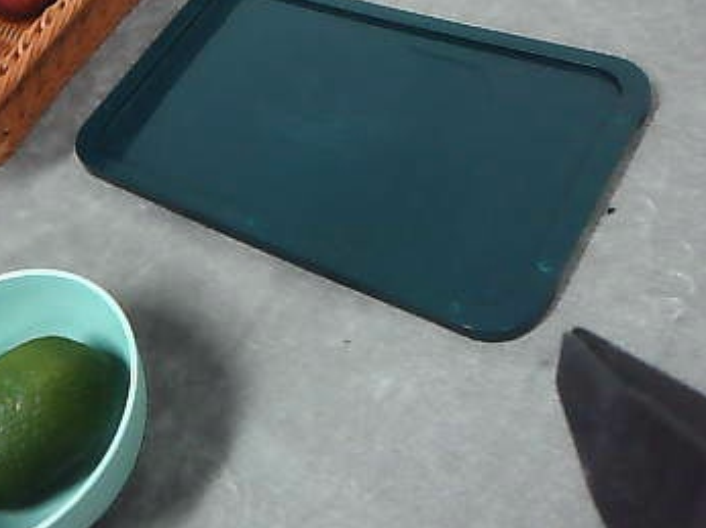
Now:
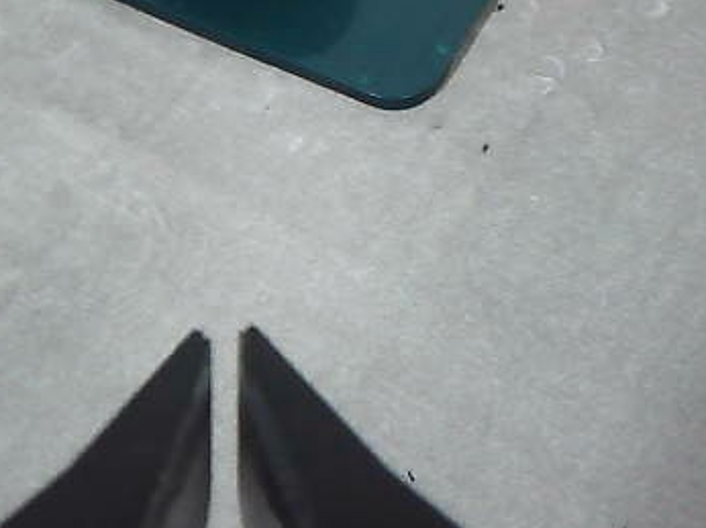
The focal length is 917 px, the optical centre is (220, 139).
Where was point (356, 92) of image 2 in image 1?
[448, 323]
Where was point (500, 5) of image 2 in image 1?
[611, 208]
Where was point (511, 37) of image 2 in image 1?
[626, 248]
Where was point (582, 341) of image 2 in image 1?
out of view
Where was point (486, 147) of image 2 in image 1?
hidden
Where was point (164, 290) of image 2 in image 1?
out of view
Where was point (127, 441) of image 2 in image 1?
on the gripper
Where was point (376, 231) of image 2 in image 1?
[480, 502]
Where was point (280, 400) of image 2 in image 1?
on the gripper
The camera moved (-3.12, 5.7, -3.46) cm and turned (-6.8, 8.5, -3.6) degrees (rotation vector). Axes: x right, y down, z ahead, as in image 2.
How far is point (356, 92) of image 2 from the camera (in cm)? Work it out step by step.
Match in image 1: (448, 323)
Lens distortion: small
Corrected for the turn = (448, 323) rotated by (6.8, -8.5, 3.6) degrees = (297, 218)
Parallax in y = 218 - 92 = 126 px
Pixels from centre = 218 - 139 = 79 px
Depth = (focal length × move down - pixels from centre × move ahead) / parallax = (917 × 5.7 - 79 × (-3.46)) / 126 = (5226.9 - (-273.34)) / 126 = 5500.24 / 126 = 43.7 cm
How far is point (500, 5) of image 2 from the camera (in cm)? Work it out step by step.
Match in image 1: (611, 208)
Lens distortion: small
Corrected for the turn = (611, 208) rotated by (6.8, -8.5, 3.6) degrees = (456, 117)
Parallax in y = 117 - 5 = 112 px
Pixels from centre = 117 - 139 = -22 px
Depth = (focal length × move down - pixels from centre × move ahead) / parallax = (917 × 5.7 - (-22) × (-3.46)) / 112 = (5226.9 - 76.12) / 112 = 5150.78 / 112 = 46.0 cm
